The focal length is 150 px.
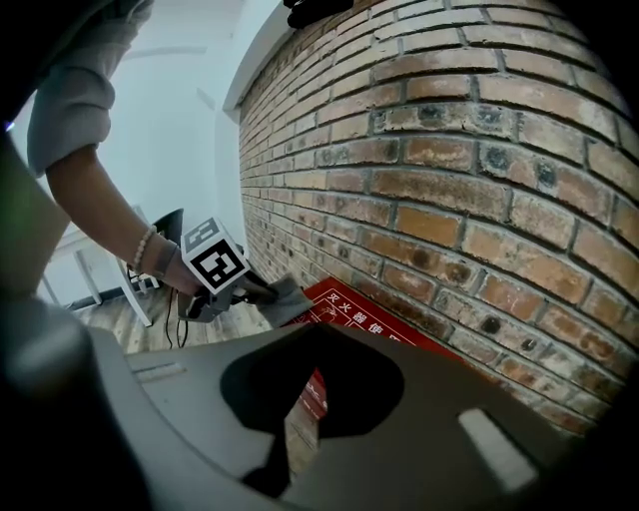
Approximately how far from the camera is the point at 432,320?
0.784ft

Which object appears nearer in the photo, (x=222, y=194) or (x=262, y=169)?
(x=262, y=169)

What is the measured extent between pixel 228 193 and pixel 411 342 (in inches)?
55.52

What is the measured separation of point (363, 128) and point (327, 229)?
0.261 metres

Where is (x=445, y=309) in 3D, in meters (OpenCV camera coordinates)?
(0.228, 0.107, 0.217)

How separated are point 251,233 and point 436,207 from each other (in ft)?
3.763

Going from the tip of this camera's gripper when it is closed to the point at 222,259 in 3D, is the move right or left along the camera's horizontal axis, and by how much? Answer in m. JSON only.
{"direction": "left", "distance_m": 0.118}

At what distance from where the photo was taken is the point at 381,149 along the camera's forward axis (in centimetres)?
24.4

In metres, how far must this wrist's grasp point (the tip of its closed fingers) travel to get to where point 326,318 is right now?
0.201

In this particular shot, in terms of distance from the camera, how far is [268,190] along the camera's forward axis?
0.685 meters

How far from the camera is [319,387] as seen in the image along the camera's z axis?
0.710 ft

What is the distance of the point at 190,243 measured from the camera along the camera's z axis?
15.9 cm

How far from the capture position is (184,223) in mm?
960

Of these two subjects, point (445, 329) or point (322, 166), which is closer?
point (445, 329)

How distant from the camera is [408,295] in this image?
274 mm

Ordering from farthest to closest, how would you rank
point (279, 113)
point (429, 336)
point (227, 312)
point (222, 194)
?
point (222, 194)
point (227, 312)
point (279, 113)
point (429, 336)

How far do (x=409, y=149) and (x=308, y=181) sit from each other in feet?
0.987

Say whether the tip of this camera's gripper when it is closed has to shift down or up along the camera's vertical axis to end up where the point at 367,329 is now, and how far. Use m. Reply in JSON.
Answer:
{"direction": "down", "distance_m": 0.095}

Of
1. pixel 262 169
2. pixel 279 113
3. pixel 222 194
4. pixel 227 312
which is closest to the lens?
pixel 279 113

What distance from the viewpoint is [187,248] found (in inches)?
6.05

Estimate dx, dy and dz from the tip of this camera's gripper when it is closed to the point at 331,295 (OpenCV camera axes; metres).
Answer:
(0.035, 0.052, 0.239)

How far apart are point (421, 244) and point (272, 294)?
0.296 meters

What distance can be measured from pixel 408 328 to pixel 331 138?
462 millimetres

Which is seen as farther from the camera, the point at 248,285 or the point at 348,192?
the point at 348,192

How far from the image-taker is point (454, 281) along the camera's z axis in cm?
20.0

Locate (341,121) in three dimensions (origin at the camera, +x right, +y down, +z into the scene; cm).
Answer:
(5.1, -30.6, 28.7)

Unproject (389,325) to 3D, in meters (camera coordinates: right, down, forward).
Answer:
(0.136, 0.145, 0.261)
